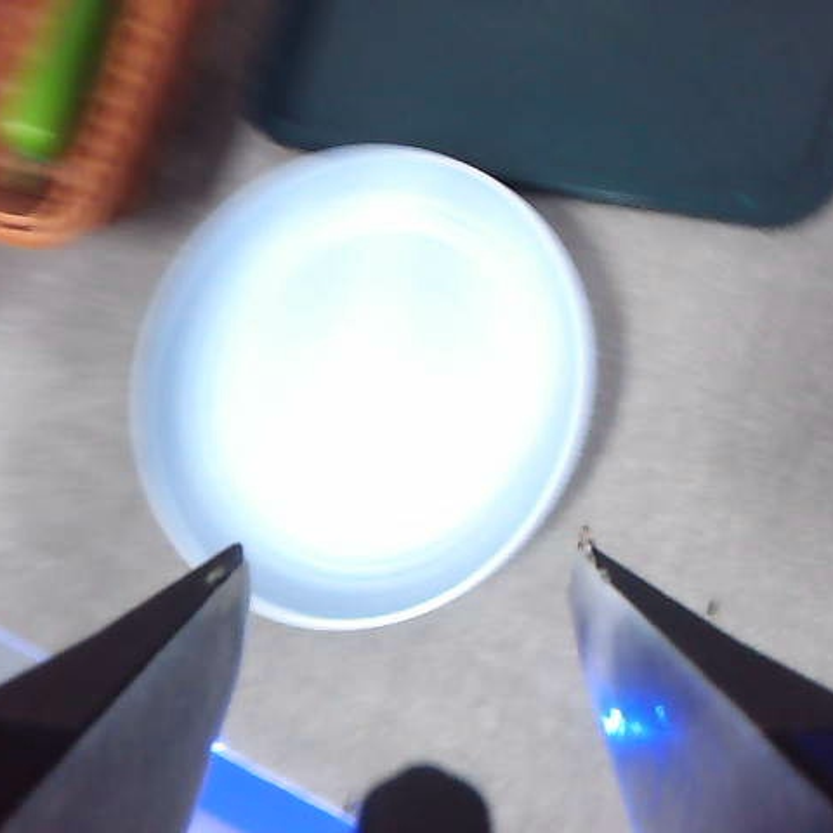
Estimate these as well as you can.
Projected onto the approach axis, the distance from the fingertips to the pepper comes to 298 mm.
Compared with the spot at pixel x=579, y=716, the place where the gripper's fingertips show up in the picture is higher.
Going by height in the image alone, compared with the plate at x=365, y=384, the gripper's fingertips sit lower.
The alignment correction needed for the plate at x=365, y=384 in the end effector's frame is 20 mm to the left and 39 mm down.
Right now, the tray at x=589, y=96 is 260 mm from the gripper tips.
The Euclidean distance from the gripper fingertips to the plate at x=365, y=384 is 213 mm.
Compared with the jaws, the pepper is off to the left.
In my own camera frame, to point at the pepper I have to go up.
